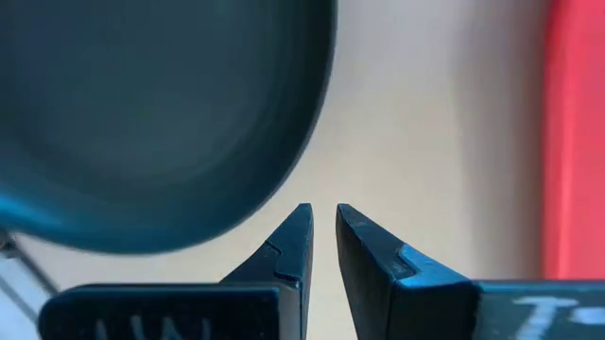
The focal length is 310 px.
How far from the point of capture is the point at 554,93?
5.11 inches

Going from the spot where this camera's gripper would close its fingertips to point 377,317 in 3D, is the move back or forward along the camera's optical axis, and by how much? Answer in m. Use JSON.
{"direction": "back", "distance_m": 0.042}

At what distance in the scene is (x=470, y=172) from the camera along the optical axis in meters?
0.171

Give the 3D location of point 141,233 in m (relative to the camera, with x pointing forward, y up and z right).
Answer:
(0.204, -0.043, -0.105)

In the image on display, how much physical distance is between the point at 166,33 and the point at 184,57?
0.52 inches

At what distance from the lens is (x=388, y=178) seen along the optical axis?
179 millimetres

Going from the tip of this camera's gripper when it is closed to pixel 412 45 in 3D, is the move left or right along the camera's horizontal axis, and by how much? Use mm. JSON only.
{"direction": "right", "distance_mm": 43}

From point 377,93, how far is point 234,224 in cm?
11.4

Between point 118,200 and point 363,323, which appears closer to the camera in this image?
point 363,323

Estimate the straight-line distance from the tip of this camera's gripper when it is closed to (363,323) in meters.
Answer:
0.038

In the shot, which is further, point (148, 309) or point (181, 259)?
point (181, 259)

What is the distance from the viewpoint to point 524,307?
0.118 feet

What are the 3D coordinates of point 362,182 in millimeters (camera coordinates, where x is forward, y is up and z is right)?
(182, -8, 37)

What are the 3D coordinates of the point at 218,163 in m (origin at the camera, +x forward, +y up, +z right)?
(0.180, 0.003, -0.047)

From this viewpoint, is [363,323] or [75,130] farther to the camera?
[75,130]

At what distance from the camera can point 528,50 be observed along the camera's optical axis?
5.54 inches

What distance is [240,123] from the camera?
6.61 inches

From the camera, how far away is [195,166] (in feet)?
0.597

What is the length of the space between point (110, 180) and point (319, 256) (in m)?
0.143

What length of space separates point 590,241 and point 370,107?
6.00 inches

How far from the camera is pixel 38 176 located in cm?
19.6

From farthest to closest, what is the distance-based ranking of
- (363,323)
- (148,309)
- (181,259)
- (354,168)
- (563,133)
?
1. (181,259)
2. (354,168)
3. (563,133)
4. (363,323)
5. (148,309)

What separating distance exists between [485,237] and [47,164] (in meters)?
0.277

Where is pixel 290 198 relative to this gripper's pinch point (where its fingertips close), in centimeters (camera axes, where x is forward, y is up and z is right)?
(8.3, 0.0, -1.6)

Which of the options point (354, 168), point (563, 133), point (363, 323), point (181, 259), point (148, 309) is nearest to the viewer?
point (148, 309)

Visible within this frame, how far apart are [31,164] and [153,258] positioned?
0.099 metres

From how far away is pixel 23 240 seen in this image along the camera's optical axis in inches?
9.28
